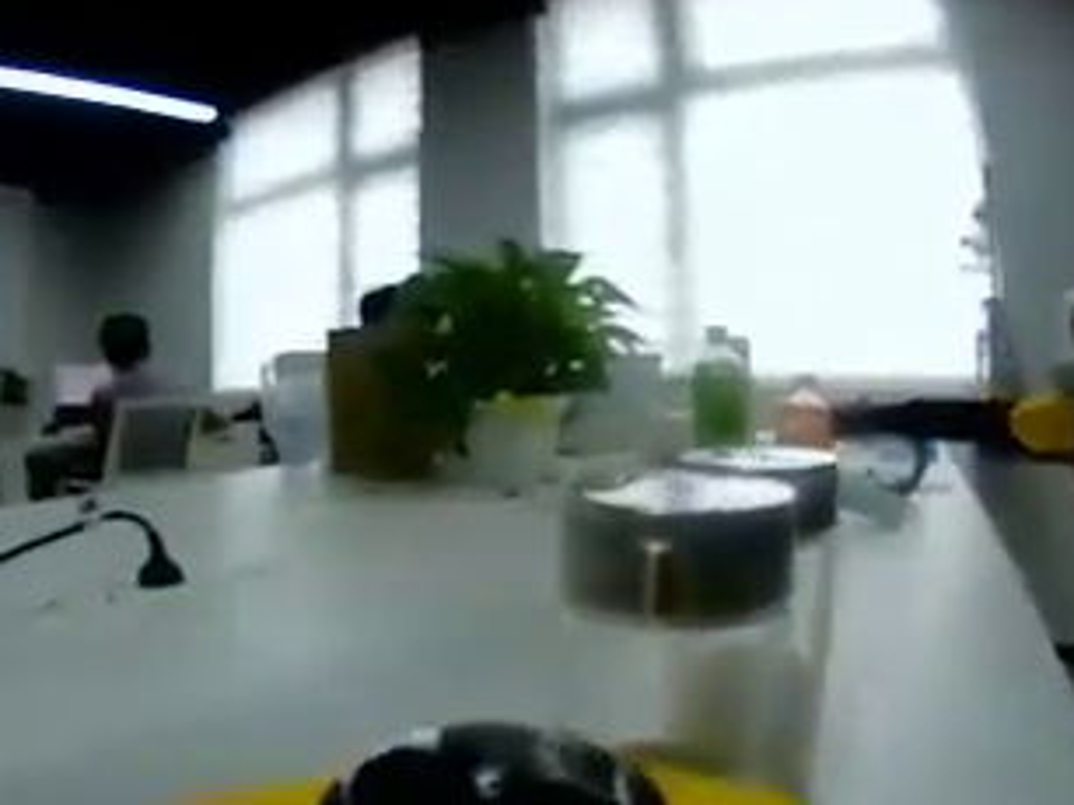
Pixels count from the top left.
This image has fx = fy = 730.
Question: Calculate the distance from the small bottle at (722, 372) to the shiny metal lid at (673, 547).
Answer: 72.3 centimeters

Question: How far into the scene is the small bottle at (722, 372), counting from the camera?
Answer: 82.2 centimeters

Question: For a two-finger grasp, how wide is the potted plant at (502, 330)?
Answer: 29.8 centimeters

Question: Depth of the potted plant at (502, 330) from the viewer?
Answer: 104.7 centimeters

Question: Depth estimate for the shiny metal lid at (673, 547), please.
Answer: 14.5 centimeters

